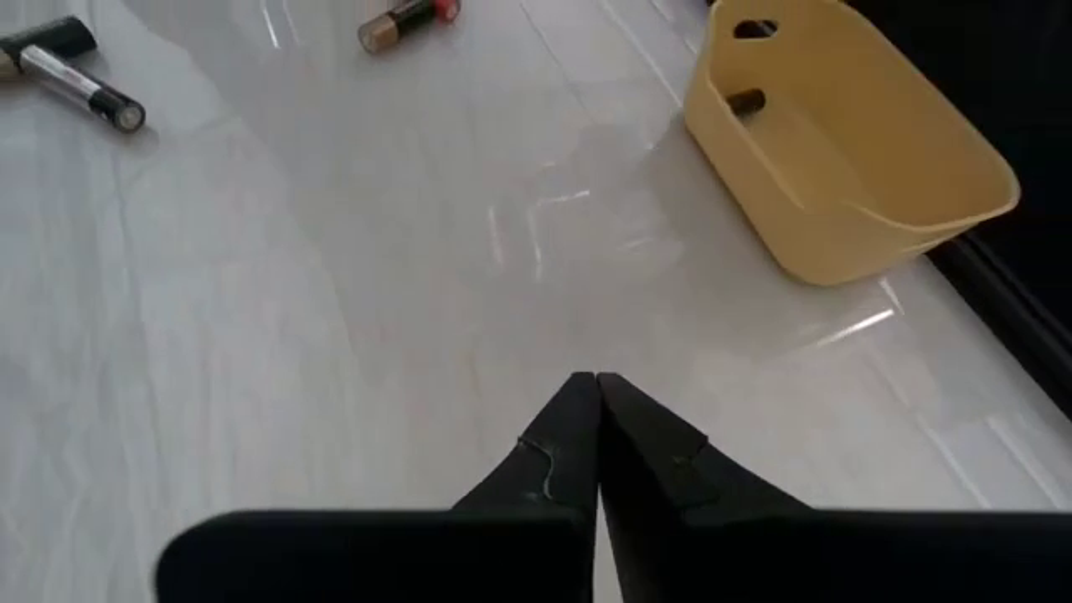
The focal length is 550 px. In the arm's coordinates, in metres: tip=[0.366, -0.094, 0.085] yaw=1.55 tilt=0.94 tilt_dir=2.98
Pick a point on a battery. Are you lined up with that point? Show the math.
Battery: at (87, 91)
Where the gripper would land if lowered straight down: (519, 501)
Error right in the image ≈ -0.187 m
Error up in the image ≈ 0.147 m
Image right, in the arm's axes = (cos(yaw), sin(yaw)) = (cos(1.55), sin(1.55)) = (0.021, 1.000)
Image up, in the arm's axes = (-sin(yaw), cos(yaw)) = (-1.000, 0.021)
Move = error right × image right + error up × image up = -0.187 × (0.021, 1.000) + 0.147 × (-1.000, 0.021) = (-0.151, -0.184) m
Target = tip + move = (0.366, -0.094) + (-0.151, -0.184) = (0.215, -0.278) m
Distance to move = √((-0.151)² + (-0.184)²) = 0.238 m
Lined up (within 0.02 m)? 0.238 ≥ 0.02, so no
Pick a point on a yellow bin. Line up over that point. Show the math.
Yellow bin: at (865, 175)
Where the gripper would land if lowered straight down: (519, 501)
Error right in the image ≈ 0.192 m
Error up in the image ≈ 0.184 m
Image right, in the arm's axes = (cos(yaw), sin(yaw)) = (cos(1.55), sin(1.55)) = (0.021, 1.000)
Image up, in the arm's axes = (-sin(yaw), cos(yaw)) = (-1.000, 0.021)
Move = error right × image right + error up × image up = 0.192 × (0.021, 1.000) + 0.184 × (-1.000, 0.021) = (-0.180, 0.196) m
Target = tip + move = (0.366, -0.094) + (-0.180, 0.196) = (0.186, 0.102) m
Distance to move = √((-0.180)² + 0.196²) = 0.266 m
Lined up before the move (within 0.02 m)? 0.266 ≥ 0.02, so no
